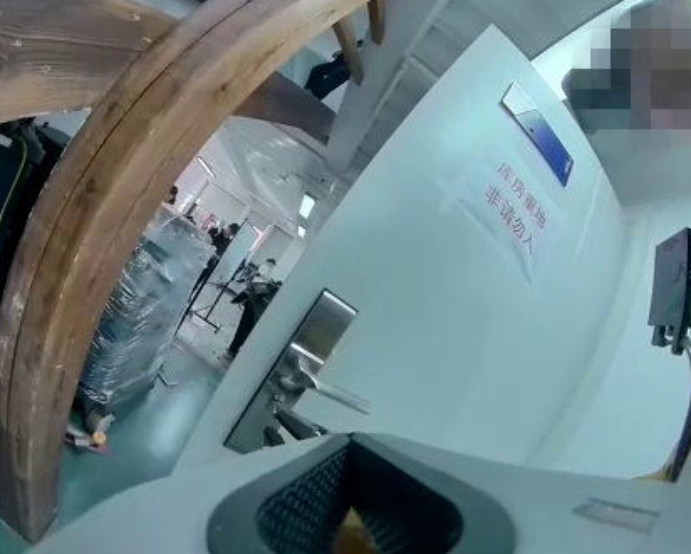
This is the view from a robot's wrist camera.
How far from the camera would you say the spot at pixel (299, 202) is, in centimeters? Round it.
Around 428 centimeters.
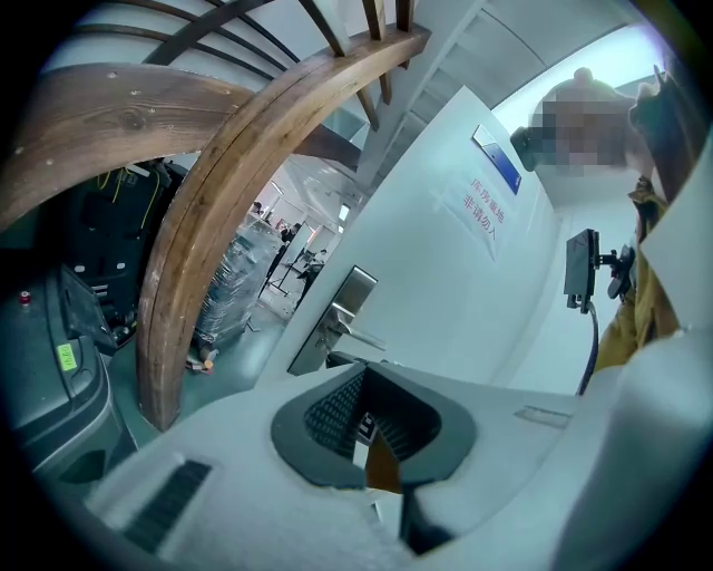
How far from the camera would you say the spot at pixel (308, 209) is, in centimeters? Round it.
Around 424 centimeters.
